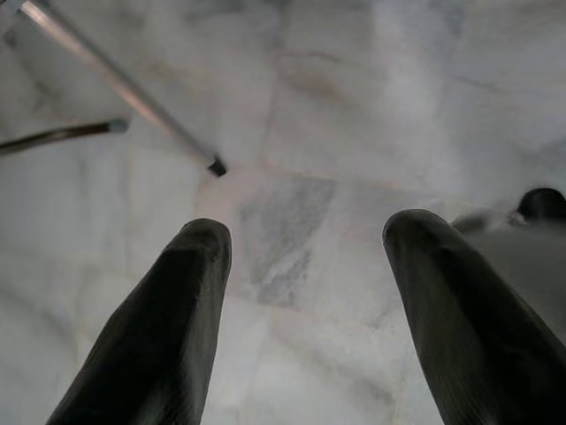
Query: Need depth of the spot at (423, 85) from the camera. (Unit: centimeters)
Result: The depth is 56.0 cm.
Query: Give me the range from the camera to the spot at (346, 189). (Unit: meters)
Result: 0.608 m, roughly.
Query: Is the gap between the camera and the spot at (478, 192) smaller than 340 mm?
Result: No
